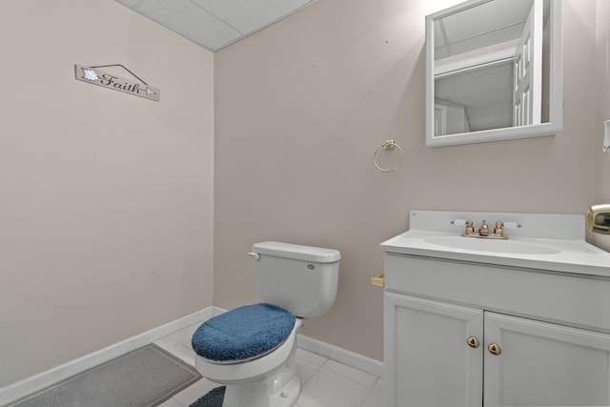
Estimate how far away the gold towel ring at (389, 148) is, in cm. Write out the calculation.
Edges: (388, 139), (388, 172)
Real size ≈ 17.9 cm
Size in pixels = 172 - 139 = 33 px
Focal length ≈ 270 px
Depth = focal length × real size / size in pixels = 270 × 17.9 / 33 = 146.5 cm
